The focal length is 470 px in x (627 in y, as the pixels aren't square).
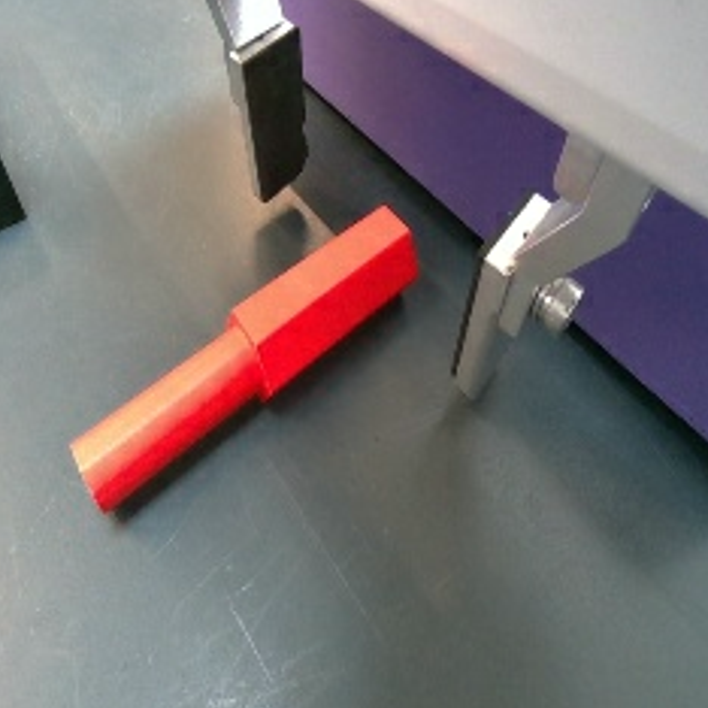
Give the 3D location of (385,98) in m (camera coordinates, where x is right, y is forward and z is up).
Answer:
(0.012, 0.175, 0.071)

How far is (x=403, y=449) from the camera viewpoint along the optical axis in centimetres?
13.0

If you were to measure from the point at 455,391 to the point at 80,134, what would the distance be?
167mm

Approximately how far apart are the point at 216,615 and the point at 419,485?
5.5 cm

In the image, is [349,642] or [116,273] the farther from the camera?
[116,273]

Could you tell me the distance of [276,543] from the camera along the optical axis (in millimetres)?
115

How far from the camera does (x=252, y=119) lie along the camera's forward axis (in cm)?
15.2

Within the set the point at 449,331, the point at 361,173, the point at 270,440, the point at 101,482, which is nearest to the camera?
the point at 101,482

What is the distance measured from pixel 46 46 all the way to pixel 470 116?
20.1 centimetres

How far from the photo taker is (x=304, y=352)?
5.01 inches

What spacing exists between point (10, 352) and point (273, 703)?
0.108 m

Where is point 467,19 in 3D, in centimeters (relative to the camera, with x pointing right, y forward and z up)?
(1.7, 7.2, 3.8)

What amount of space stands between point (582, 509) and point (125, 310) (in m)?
0.140

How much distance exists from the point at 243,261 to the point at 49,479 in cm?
7.5

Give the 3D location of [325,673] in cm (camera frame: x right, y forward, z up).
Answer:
(-0.6, 10.2, -5.2)

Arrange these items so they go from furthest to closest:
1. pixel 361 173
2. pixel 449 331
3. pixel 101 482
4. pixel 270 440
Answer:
pixel 361 173, pixel 449 331, pixel 270 440, pixel 101 482

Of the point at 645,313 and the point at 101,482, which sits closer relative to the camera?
the point at 101,482

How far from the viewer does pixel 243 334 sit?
0.123 meters

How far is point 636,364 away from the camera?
139mm

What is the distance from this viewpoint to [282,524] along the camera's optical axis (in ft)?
0.386

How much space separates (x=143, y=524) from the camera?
0.377 ft

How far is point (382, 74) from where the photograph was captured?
6.74 inches

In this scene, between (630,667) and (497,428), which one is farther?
(497,428)
